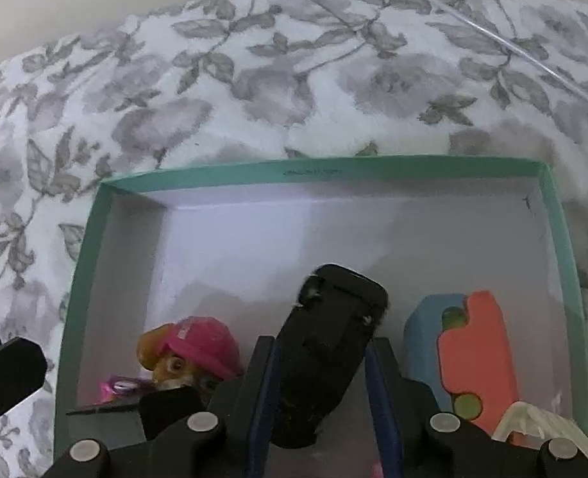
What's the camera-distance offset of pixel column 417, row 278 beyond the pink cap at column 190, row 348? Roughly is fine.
3 cm.

